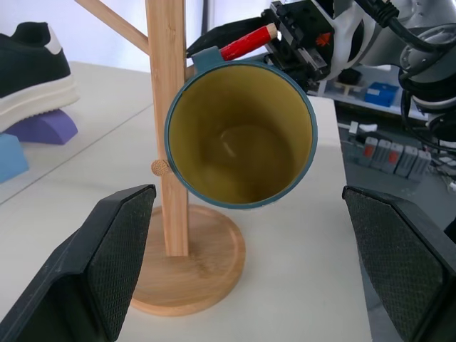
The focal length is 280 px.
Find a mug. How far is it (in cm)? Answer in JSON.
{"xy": [241, 135], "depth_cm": 19.1}
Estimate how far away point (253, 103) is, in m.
0.167
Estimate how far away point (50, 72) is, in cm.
39.3
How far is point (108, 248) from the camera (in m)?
0.065
